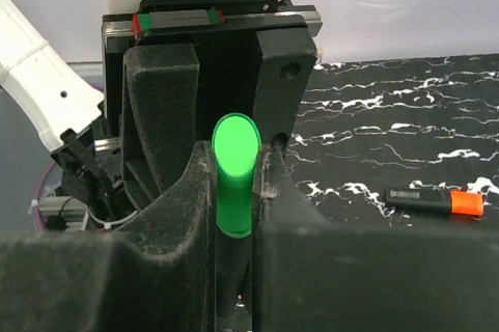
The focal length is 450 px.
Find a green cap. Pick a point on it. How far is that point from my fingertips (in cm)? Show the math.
Where the fingertips would meet: at (241, 155), depth ~ 14.9 cm
Green cap: at (236, 136), depth ~ 13.4 cm
Forward = object depth - fingertip depth = 13.4 - 14.9 = -1.5 cm
Right of the fingertips ~ -0.1 cm
Down from the fingertips ~ -0.7 cm
Distance = sqrt(forward**2 + right**2 + down**2) = sqrt((-1.5)**2 + (-0.1)**2 + (-0.7)**2) = 1.7 cm
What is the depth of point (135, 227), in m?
0.08
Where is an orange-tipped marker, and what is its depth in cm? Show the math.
Location: (458, 201)
Opposite edges: (385, 195), (483, 205)
Size in the image = sqrt((483 - 385)**2 + (205 - 195)**2) = 99 px
Physical size ~ 10.3 cm
Depth = focal length * physical size / size in the image = 450 * 10.3 / 99 = 46.8 cm
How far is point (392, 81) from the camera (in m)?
0.66
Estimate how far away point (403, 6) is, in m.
0.70
